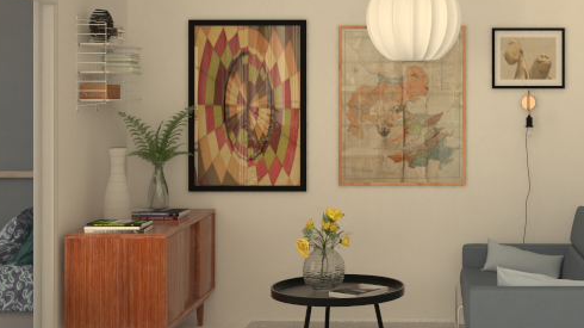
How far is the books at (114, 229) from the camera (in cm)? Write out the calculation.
Edges: (83, 230), (152, 227)
True size ≈ 38.0 cm
Size in pixels = sqrt((152 - 83)^2 + (230 - 227)^2) = 69 px
Focal length ≈ 1060 px
Depth = focal length * true size / size in pixels = 1060 * 38.0 / 69 = 583.8 cm
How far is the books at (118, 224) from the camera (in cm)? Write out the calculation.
Edges: (85, 225), (151, 225)
True size ≈ 36.5 cm
Size in pixels = 151 - 85 = 66 px
Depth = focal length * true size / size in pixels = 1060 * 36.5 / 66 = 586.2 cm
